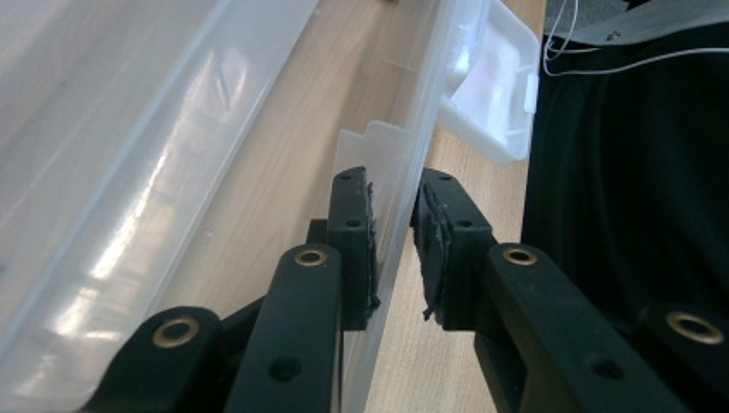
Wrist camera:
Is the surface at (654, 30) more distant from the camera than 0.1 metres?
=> Yes.
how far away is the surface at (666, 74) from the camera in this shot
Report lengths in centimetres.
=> 23.2 centimetres.
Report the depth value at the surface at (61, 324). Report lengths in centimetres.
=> 15.8 centimetres.
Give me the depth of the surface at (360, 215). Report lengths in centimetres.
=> 8.2 centimetres.
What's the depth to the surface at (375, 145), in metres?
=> 0.097 metres.
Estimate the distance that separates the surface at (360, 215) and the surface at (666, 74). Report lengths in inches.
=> 10.1 inches.
